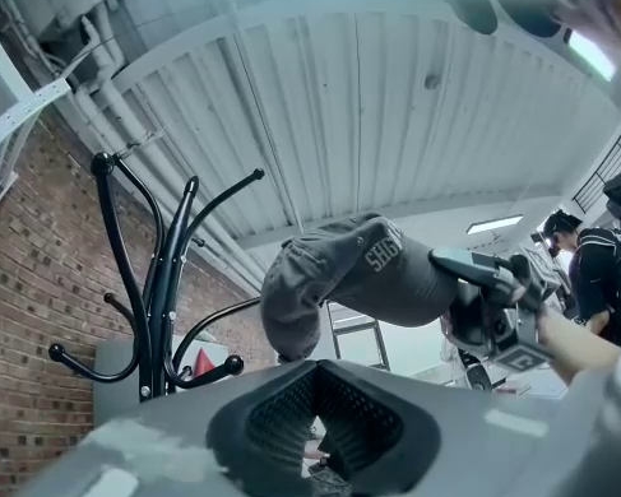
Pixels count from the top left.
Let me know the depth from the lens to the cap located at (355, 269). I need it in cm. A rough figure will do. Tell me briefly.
Depth: 19 centimetres.

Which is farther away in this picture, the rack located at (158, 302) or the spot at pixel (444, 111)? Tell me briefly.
The spot at pixel (444, 111) is the farther one.

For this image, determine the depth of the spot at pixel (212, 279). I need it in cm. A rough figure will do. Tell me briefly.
About 200 centimetres from the camera.

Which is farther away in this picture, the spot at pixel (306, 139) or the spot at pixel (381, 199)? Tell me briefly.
The farther one is the spot at pixel (381, 199).

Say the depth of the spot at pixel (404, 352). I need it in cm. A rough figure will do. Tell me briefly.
About 322 centimetres.

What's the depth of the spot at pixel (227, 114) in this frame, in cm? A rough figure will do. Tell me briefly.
It's about 118 centimetres away.

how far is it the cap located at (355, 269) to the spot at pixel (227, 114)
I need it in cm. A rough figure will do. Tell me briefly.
Looks like 154 centimetres.

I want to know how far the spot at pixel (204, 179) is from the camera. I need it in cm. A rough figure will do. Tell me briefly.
157 centimetres or so.

